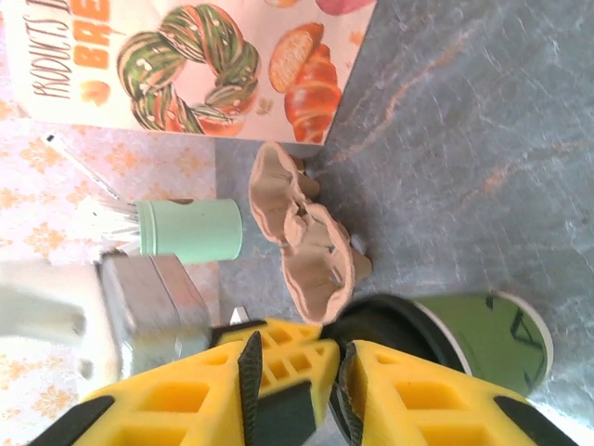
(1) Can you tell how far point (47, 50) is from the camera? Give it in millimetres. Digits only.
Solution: 232
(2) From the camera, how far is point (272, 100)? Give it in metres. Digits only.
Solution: 0.334
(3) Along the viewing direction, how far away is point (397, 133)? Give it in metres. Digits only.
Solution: 0.307
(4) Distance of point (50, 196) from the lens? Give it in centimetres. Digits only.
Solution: 61.3
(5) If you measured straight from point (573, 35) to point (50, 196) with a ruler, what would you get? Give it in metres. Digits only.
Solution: 0.713
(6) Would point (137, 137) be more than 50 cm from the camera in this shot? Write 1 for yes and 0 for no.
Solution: 1
